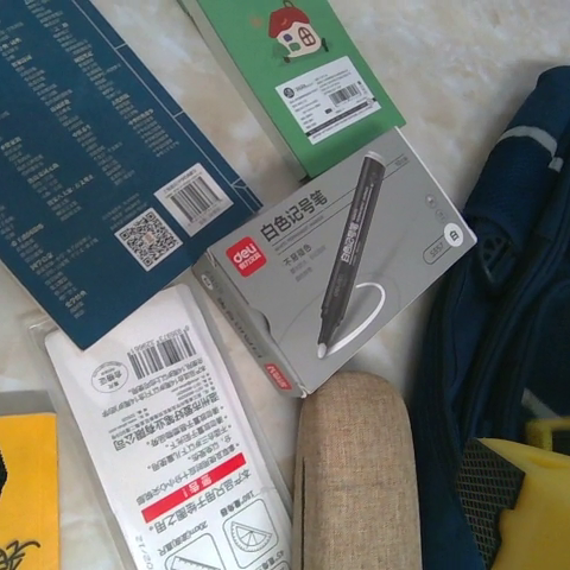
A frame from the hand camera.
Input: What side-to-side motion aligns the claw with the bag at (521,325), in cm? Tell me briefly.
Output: 17 cm right or so.
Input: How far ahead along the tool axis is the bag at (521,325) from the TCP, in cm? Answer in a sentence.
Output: The bag at (521,325) is 17 cm ahead.
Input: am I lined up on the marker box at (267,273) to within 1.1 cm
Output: No
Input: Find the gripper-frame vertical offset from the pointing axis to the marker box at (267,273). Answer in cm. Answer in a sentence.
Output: You'd move 2 cm down.
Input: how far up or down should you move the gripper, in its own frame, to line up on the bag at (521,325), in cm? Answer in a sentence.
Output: The gripper should go 7 cm down.
